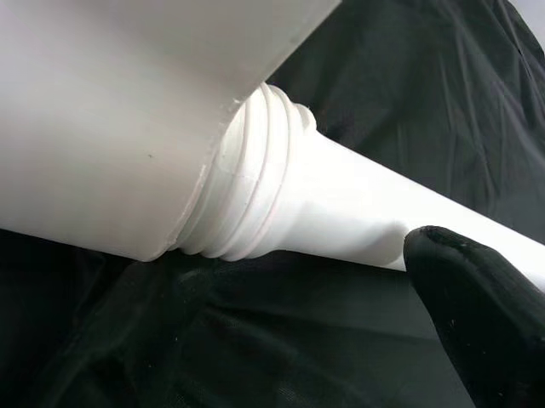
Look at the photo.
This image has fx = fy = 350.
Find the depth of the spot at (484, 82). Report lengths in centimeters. 25.3 centimetres
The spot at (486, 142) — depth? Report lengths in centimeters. 22.1 centimetres
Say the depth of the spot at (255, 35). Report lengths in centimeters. 6.4 centimetres
